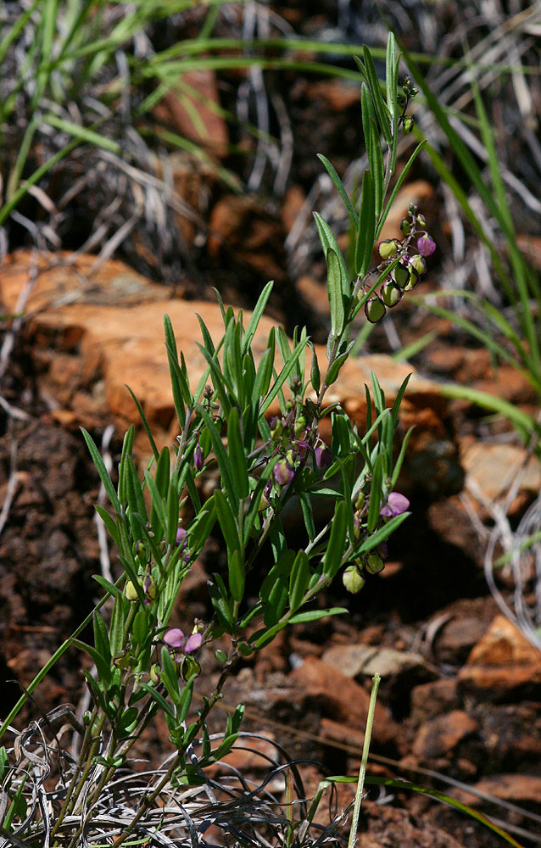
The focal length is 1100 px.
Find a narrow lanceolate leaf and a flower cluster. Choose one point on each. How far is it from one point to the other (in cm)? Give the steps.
Narrow lanceolate leaf: pixel (175, 371), depth ≈ 27.4 cm
Flower cluster: pixel (404, 264), depth ≈ 28.1 cm
Offset in the image plane ≈ 6.4 cm
Depth offset = 28.1 − 27.4 = 0.7 cm
Straight-line distance = √(offset in the image plane² + depth offset²) = √(6.4² + 0.7²) = 6.4 cm
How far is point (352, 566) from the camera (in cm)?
27.5
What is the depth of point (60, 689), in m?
0.407
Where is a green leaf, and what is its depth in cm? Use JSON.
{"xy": [365, 226], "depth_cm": 27.6}
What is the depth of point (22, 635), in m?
0.417
